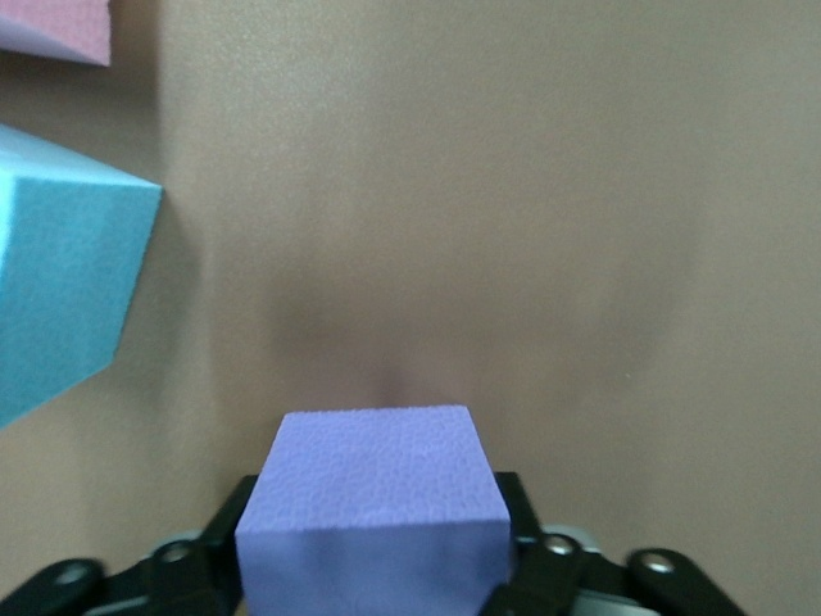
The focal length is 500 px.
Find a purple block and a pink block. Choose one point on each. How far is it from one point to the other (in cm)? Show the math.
Purple block: at (375, 516), depth ~ 10.8 cm
Pink block: at (55, 28), depth ~ 11.8 cm
Gap across the image ~ 13.6 cm
Depth gap = 11.8 - 10.8 = 1.0 cm
Distance = sqrt(gap across the image**2 + depth gap**2) = sqrt(13.6**2 + 1.0**2) = 13.6 cm
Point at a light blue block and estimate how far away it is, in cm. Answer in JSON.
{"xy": [78, 217], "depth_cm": 11.3}
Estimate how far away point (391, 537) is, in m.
0.106
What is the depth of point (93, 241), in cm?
12.1
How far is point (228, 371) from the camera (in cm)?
15.9
